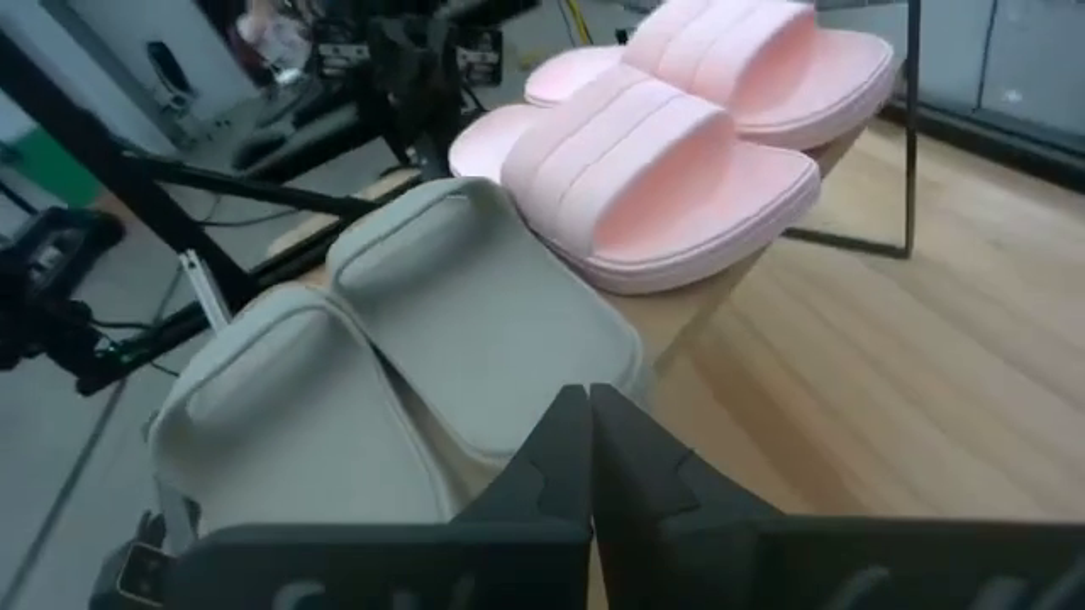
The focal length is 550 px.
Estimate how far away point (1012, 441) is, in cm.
27.6
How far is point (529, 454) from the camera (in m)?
0.07
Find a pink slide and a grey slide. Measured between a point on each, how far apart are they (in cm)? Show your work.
Pink slide: at (653, 197), depth ≈ 23.8 cm
Grey slide: at (487, 322), depth ≈ 22.9 cm
Gap in the image plane ≈ 9.0 cm
Depth gap = 23.8 − 22.9 = 0.9 cm
Distance = √(gap in the image plane² + depth gap²) = √(9.0² + 0.9²) = 9.0 cm
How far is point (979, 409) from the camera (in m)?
0.29
